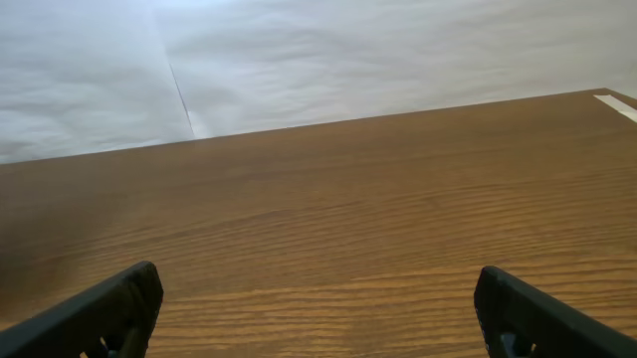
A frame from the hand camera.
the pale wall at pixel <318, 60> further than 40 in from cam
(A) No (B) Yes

A

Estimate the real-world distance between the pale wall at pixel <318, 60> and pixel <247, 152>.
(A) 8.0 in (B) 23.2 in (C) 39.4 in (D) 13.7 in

A

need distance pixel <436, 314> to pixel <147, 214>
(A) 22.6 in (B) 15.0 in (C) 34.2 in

B

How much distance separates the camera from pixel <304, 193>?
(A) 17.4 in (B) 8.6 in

A

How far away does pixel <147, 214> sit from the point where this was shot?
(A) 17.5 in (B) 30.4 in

A

